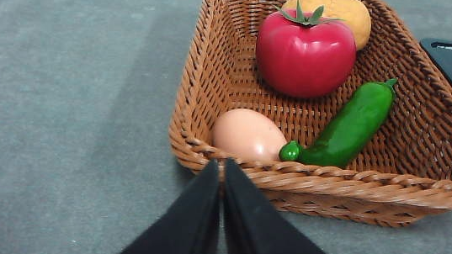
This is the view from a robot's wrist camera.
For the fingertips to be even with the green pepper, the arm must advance 141mm.
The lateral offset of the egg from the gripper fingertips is 15mm right.
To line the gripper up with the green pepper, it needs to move 91mm right.
